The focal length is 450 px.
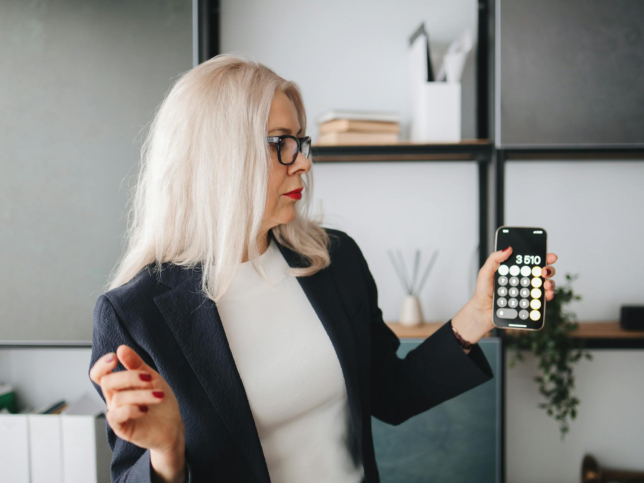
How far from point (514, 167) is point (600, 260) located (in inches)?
18.8

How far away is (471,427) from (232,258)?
39.2 inches

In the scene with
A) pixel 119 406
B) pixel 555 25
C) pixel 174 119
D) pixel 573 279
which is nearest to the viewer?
pixel 119 406

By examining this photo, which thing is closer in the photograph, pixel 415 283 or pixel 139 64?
pixel 139 64

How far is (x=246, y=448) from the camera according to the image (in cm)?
74

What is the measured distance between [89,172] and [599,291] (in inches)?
71.4

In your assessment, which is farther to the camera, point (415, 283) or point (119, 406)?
point (415, 283)

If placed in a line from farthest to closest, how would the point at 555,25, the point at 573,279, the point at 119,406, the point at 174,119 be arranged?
1. the point at 573,279
2. the point at 555,25
3. the point at 174,119
4. the point at 119,406

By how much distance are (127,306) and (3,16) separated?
1126 millimetres

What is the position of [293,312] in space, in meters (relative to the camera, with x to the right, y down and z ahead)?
(-0.06, 0.14, 0.87)

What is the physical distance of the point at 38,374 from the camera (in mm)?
1686

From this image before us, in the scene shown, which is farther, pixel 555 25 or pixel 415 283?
pixel 415 283

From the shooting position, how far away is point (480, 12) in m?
1.49

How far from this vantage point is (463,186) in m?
1.68

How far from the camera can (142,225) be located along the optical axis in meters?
0.96

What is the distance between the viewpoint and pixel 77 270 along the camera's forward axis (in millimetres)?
1337

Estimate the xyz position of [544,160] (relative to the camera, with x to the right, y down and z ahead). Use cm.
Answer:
(83, -30, 168)

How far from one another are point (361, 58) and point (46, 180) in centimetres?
114

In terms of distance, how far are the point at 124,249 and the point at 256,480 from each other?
0.86 m

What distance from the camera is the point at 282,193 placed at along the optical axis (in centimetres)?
90

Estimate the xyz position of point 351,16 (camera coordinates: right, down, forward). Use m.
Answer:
(0.11, -0.83, 1.66)

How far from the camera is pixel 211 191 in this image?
0.84 meters

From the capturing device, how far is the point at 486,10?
1478mm
